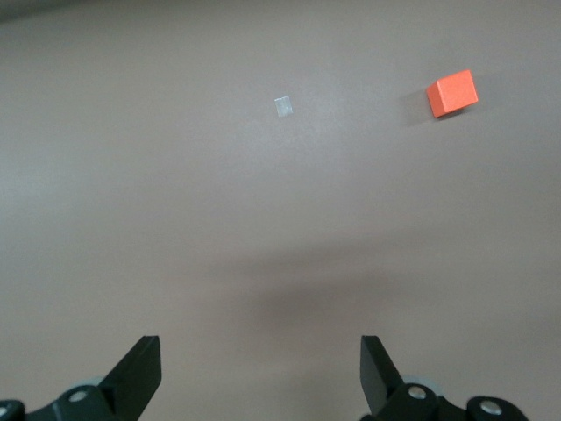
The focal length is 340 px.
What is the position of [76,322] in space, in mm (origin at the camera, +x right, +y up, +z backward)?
(-391, -205, -638)

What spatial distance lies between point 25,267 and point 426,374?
759 millimetres

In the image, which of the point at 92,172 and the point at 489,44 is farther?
the point at 92,172

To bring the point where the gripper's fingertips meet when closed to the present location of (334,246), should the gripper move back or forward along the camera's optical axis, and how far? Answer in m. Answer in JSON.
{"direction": "forward", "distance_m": 0.415}

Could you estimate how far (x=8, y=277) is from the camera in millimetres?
639

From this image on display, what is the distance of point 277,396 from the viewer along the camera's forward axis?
2.036ft

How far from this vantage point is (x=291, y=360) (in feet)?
2.002

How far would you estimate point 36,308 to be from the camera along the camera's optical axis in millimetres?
642

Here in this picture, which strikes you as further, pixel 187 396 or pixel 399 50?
pixel 187 396

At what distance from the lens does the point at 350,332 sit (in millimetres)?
595

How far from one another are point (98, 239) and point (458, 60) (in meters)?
0.680

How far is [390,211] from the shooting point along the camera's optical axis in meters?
0.565

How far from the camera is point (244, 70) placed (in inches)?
21.90

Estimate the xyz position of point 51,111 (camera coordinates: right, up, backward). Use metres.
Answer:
(-0.409, 0.180, -0.592)

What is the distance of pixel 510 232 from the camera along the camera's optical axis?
1.811 feet

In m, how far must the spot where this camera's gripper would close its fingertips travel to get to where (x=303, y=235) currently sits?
0.421

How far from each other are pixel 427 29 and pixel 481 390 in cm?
61.1

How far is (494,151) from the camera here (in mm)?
539

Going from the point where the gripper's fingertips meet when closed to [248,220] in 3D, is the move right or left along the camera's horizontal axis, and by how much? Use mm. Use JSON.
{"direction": "left", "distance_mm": 50}

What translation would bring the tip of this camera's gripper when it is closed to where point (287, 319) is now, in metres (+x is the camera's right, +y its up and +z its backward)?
(0.018, -0.125, -0.438)

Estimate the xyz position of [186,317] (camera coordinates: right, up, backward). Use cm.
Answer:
(-17.7, -18.7, -61.8)

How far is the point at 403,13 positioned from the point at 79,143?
1.915ft

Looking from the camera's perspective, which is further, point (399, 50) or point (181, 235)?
point (181, 235)

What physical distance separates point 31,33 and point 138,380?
27.33 inches

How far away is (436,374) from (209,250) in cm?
45.3
